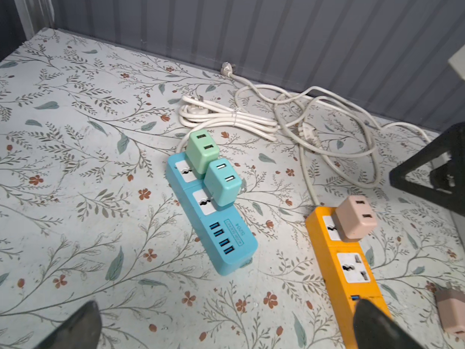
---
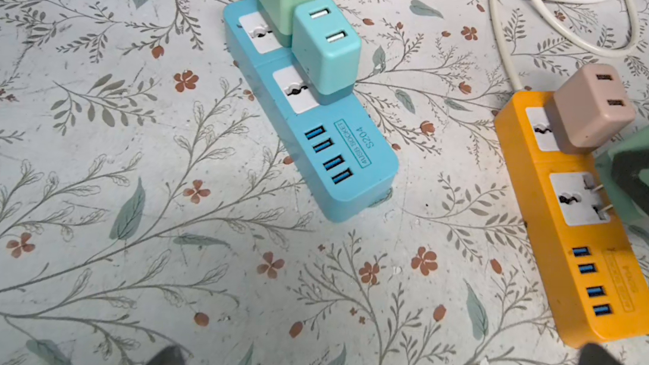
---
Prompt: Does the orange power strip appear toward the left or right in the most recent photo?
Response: right

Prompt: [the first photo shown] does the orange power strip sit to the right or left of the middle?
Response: right

